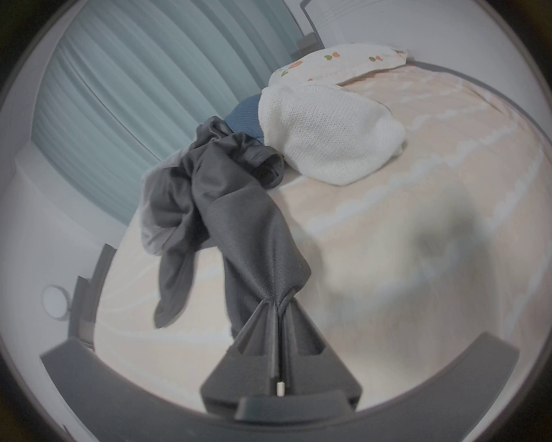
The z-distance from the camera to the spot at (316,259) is 12 cm.
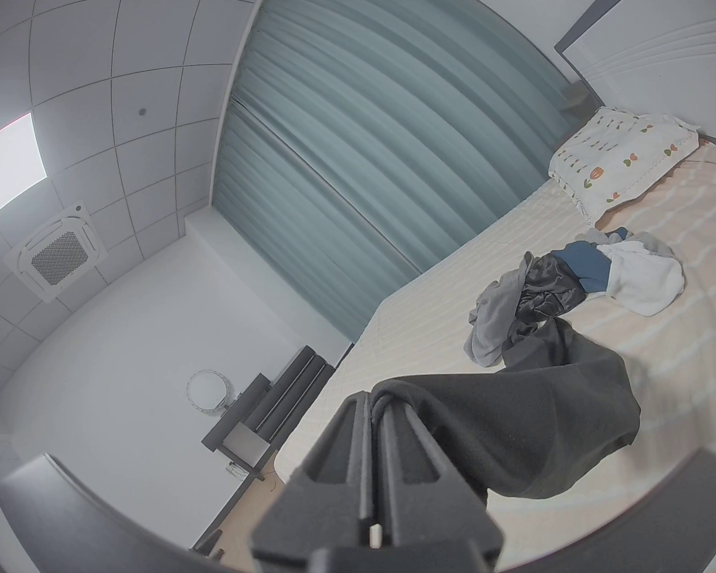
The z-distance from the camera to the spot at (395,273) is 215 cm.
